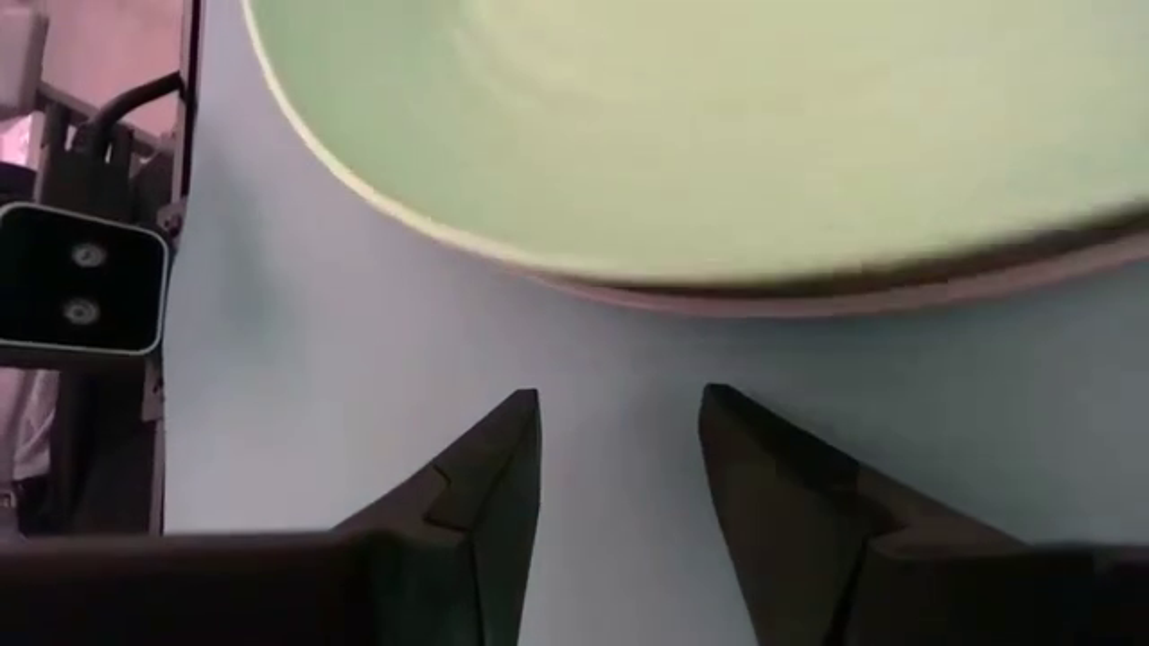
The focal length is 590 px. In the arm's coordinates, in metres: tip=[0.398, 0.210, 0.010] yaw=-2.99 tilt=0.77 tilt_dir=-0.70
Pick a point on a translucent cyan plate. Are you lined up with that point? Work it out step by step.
Translucent cyan plate: at (623, 142)
Spot straight below the gripper: (634, 424)
Error right in the image ≈ 0.001 m
Error up in the image ≈ 0.055 m
Image right, in the arm's axes = (cos(yaw), sin(yaw)) = (cos(-2.99), sin(-2.99)) = (-0.989, -0.151)
Image up, in the arm's axes = (-sin(yaw), cos(yaw)) = (0.151, -0.989)
Move = error right × image right + error up × image up = 0.001 × (-0.989, -0.151) + 0.055 × (0.151, -0.989) = (0.007, -0.055) m
New position = tip + move = (0.398, 0.210) + (0.007, -0.055) = (0.405, 0.155) m
Length of the move = √(0.007² + (-0.055)²) = 0.055 m
Lined up (within 0.02 m)? 0.055 ≥ 0.02, so no
